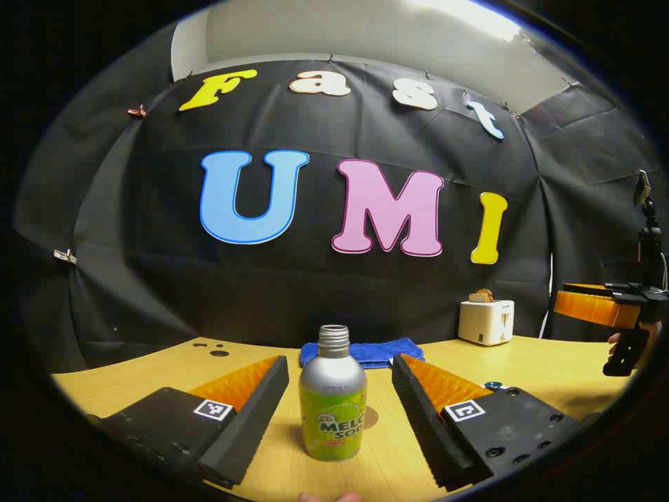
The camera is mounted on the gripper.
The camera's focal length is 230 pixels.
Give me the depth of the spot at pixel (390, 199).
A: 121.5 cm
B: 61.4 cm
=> B
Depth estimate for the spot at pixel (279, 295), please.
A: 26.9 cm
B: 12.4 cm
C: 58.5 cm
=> C
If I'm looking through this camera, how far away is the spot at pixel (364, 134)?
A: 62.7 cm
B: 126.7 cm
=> A
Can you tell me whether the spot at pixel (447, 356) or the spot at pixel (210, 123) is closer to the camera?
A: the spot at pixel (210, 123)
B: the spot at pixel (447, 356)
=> B
